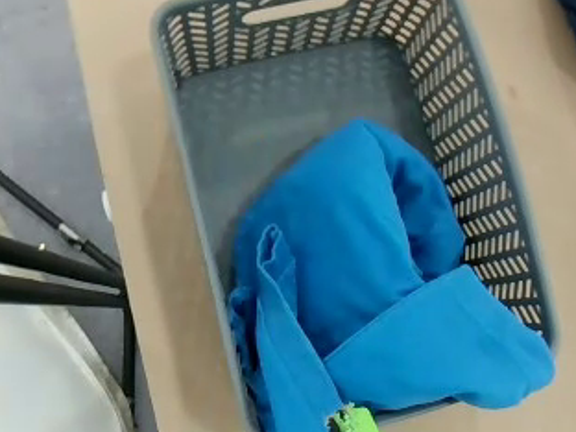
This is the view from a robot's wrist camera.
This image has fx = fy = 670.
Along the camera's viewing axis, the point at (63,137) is 1.428 m out.
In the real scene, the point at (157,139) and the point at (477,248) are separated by 0.277 m, point to point.
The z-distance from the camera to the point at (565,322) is 0.570 m.
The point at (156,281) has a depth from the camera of 0.534 m.
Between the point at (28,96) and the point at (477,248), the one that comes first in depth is the point at (477,248).
